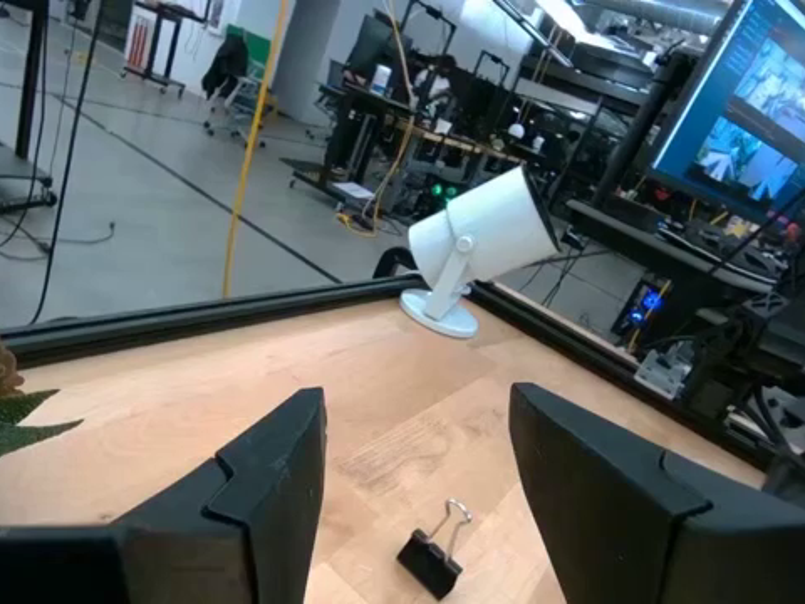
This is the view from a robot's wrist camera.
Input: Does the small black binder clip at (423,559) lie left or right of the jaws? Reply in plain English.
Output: Measured against the claw, the small black binder clip at (423,559) lies right.
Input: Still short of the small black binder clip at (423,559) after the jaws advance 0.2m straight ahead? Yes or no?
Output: No.
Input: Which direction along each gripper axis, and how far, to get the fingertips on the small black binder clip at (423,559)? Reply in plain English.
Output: The fingertips will meet the small black binder clip at (423,559) after a gripper-frame move of 0.022m to the right, 0.174m down and 0.134m forward.
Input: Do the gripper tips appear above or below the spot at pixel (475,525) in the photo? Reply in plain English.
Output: The gripper tips appear above the spot at pixel (475,525) in the photo.
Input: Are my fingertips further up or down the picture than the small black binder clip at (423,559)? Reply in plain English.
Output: The fingertips are further up in the picture.
